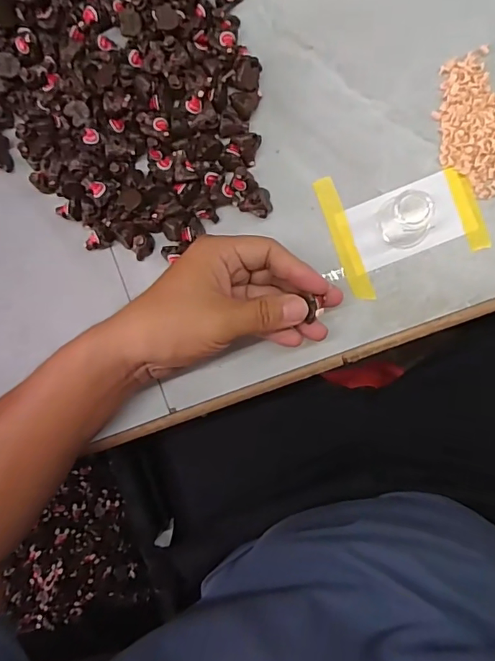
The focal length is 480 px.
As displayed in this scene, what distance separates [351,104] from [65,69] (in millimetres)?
219

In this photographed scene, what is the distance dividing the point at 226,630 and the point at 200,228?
0.972 feet

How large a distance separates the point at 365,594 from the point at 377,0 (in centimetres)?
43.7

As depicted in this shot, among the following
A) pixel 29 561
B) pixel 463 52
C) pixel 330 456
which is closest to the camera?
pixel 463 52

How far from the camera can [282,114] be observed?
372 mm

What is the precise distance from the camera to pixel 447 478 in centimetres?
51.2

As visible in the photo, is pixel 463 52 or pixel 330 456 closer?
pixel 463 52

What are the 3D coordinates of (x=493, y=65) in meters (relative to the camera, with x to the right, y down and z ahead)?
(0.178, -0.191, 0.348)

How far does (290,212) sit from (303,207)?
0.010 metres

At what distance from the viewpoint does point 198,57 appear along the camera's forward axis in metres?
0.360

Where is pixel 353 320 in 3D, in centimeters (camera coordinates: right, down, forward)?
(8.0, -0.7, 36.4)

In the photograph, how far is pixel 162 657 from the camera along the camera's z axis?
0.329 meters

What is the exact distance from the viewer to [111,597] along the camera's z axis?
2.174 ft

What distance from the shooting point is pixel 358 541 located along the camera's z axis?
40.2 cm

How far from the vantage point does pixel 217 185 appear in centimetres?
36.0

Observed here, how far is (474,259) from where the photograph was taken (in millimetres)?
354

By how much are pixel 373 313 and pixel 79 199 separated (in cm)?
24.2

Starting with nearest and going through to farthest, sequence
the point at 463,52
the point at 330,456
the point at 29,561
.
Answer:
the point at 463,52
the point at 330,456
the point at 29,561

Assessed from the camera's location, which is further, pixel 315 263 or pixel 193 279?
pixel 315 263

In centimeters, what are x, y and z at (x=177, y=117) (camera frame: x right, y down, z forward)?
(-5.3, -16.0, 36.3)

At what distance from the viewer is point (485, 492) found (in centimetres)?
50.1

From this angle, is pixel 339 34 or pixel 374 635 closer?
pixel 374 635

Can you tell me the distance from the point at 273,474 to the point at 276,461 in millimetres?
15
